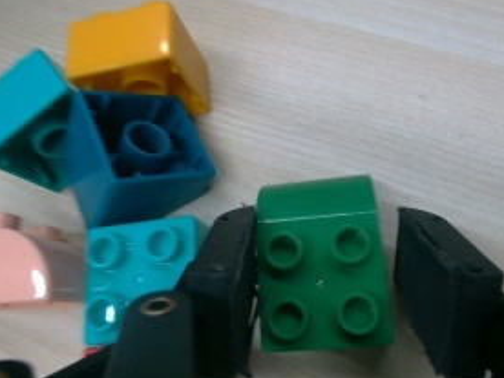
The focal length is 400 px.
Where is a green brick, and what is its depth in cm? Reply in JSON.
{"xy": [322, 267], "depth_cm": 8.7}
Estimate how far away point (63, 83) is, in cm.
11.0
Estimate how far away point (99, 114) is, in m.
0.114
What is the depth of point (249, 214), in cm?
9.3
